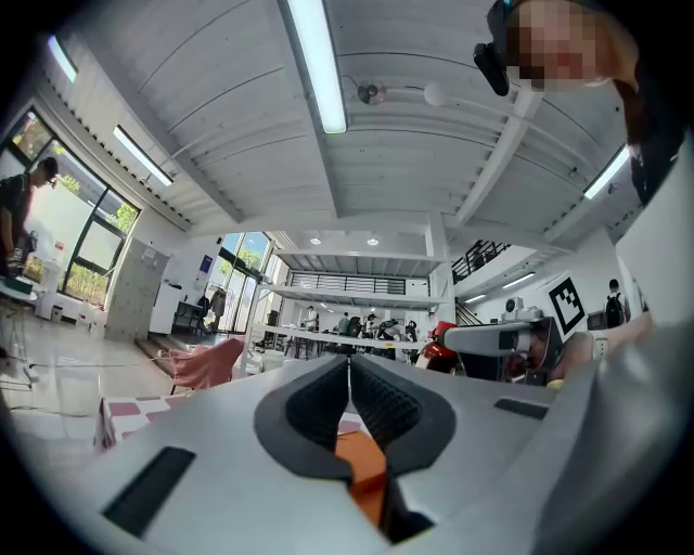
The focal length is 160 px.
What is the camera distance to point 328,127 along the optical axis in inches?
40.91

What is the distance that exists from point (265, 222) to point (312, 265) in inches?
56.62

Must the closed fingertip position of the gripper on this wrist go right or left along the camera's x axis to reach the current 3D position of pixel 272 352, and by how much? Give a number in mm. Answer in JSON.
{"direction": "left", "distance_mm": 308}

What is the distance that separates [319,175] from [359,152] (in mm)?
522

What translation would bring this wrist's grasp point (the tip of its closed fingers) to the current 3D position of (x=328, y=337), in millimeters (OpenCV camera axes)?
(-179, 507, 1332)

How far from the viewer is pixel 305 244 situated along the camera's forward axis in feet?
26.452

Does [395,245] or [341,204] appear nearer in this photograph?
[341,204]

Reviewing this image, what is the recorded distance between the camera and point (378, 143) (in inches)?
56.26

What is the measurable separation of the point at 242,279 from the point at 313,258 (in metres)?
5.179

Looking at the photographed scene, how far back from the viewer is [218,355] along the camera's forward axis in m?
1.216

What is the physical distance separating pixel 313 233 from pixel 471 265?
21.807ft

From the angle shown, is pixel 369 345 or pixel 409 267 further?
pixel 409 267

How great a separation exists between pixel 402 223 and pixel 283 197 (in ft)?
6.191

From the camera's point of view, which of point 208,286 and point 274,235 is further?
point 274,235

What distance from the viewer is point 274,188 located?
2.142 m

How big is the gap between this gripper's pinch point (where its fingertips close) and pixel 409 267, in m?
1.860

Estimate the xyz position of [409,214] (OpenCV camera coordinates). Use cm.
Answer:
(95.9, -96.1, 232.7)

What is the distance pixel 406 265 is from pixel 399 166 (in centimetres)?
117.6

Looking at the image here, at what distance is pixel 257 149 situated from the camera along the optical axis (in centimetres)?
152.1

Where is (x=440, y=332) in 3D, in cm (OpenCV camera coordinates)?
(11.1, 6.6, 17.2)

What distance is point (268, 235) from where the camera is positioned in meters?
7.080

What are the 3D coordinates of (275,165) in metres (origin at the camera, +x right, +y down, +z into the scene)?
(-0.904, -1.429, 1.763)

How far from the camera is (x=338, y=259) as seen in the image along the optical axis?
183.8 cm

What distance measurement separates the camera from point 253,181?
6.584 feet

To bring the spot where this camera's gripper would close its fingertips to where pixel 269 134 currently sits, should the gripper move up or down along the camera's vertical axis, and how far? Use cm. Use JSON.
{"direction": "up", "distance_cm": 161.3}

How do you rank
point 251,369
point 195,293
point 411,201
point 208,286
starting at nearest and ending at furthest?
point 251,369 → point 411,201 → point 195,293 → point 208,286

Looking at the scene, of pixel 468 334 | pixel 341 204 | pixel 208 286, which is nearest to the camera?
pixel 468 334
